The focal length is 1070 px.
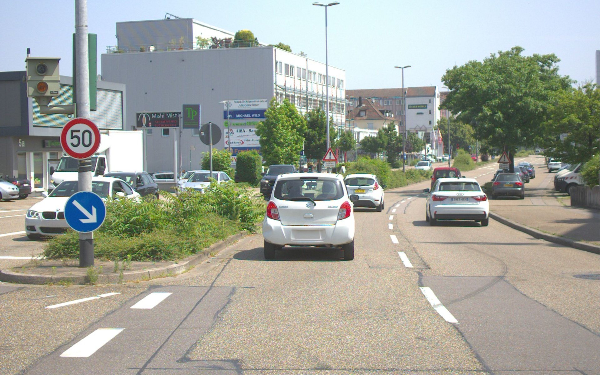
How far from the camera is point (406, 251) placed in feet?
70.4

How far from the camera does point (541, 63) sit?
73.8 metres

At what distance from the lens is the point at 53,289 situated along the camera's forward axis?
45.7 ft

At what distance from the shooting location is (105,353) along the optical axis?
9.14m

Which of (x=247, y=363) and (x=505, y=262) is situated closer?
(x=247, y=363)

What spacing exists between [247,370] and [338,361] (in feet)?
2.71

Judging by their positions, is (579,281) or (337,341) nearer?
(337,341)

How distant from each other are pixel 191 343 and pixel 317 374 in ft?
5.88

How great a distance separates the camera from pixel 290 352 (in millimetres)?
9342

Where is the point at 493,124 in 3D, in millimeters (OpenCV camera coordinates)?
(11339, -3393, 61938)

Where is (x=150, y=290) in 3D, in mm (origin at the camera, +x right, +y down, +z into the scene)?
(-1912, 1382, 13893)

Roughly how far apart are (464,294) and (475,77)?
58.8 metres

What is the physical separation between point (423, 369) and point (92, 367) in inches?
104

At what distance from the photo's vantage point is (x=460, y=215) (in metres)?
30.2

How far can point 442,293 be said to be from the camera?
45.7ft

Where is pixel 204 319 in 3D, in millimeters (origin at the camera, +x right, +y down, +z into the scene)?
(-992, 1431, 11320)

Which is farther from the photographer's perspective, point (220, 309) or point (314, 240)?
point (314, 240)

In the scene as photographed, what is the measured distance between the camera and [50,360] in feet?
28.9

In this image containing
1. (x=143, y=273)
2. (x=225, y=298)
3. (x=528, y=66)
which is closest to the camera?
(x=225, y=298)

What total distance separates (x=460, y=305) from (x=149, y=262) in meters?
5.64

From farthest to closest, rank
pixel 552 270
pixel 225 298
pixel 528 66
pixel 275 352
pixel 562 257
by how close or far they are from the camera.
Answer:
pixel 528 66
pixel 562 257
pixel 552 270
pixel 225 298
pixel 275 352

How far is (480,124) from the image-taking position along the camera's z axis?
6362 cm

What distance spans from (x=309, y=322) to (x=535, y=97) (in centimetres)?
5253
